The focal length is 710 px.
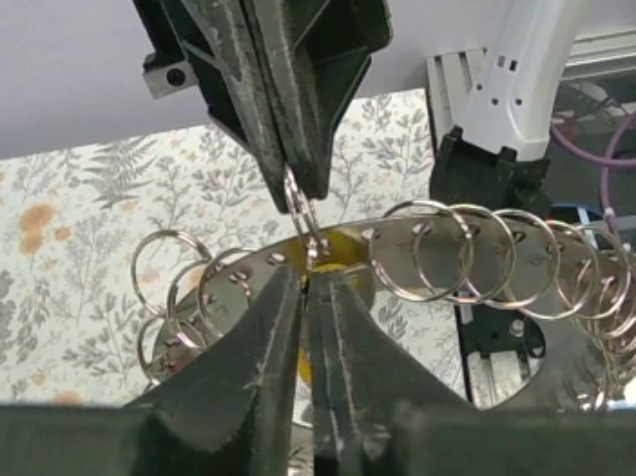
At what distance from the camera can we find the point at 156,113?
3.081 ft

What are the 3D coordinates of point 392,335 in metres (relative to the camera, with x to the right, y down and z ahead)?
(0.066, 0.086, 0.634)

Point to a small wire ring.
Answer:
(308, 219)

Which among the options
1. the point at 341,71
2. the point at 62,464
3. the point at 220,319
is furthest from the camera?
the point at 341,71

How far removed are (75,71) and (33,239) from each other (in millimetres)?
226

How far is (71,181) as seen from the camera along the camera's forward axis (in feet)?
2.867

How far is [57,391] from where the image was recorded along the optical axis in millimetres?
678

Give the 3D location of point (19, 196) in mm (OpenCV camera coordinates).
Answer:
(-375, -53, 879)

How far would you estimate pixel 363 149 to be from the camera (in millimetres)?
792

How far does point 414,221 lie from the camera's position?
160mm

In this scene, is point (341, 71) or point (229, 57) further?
point (341, 71)

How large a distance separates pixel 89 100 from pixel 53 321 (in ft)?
1.077

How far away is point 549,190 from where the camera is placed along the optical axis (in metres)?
0.698

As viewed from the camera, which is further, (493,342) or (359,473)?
(493,342)

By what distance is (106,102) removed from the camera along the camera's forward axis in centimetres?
92.4

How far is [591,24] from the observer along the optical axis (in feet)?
2.687

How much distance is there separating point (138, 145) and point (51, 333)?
275 millimetres

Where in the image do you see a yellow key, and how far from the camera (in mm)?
[332,254], 159 mm

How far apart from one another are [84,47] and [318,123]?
2.536 ft
